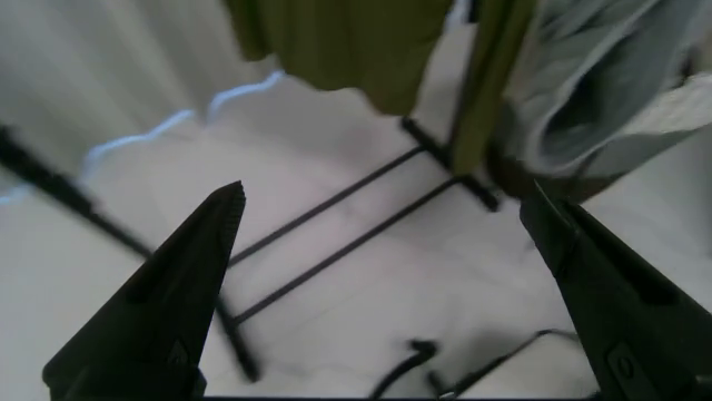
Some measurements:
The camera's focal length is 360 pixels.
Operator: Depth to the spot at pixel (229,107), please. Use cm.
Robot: Roughly 123.6 centimeters.
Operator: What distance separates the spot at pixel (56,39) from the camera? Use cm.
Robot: 87.3 centimeters, roughly.
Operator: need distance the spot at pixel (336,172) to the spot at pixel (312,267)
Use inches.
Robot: It's about 11.9 inches.
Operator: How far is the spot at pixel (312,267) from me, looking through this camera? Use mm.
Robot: Close to 917 millimeters.
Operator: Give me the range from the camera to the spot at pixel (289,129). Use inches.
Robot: 46.0 inches, roughly.
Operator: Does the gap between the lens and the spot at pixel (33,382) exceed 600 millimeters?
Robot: yes
